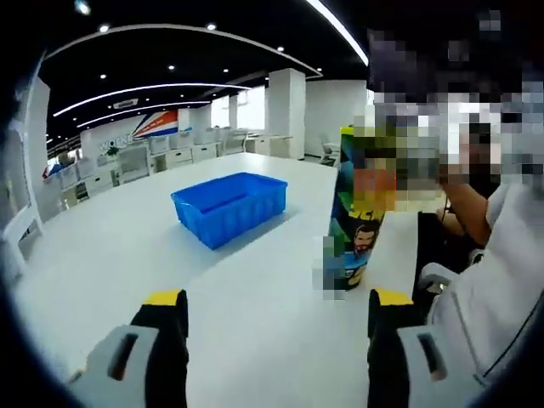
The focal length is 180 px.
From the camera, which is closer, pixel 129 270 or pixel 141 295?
pixel 141 295

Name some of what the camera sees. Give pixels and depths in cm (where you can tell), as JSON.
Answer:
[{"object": "white sleeve", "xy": [490, 280]}, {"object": "blue box", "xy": [229, 207], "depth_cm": 30.3}, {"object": "chip container", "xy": [357, 242], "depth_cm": 18.5}]

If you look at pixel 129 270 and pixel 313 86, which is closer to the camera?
pixel 129 270

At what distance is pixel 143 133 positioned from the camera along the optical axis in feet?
17.651

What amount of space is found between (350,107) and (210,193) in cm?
469.2

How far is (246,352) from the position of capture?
0.144 metres

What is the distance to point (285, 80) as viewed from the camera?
12.010 ft

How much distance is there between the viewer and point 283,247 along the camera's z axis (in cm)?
31.7

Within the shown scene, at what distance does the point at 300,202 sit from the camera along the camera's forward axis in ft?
1.624

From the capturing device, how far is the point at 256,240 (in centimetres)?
33.4

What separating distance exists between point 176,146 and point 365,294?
2550 millimetres

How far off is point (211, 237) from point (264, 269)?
0.107 metres

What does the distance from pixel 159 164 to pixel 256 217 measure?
238.3cm

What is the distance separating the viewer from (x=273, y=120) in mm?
4284

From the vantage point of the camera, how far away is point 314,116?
176.27 inches

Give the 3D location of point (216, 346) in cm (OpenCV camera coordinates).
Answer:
(-6.9, 15.5, 14.7)

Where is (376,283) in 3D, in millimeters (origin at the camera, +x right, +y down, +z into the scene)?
(151, 117, 228)

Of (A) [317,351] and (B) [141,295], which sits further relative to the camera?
(B) [141,295]
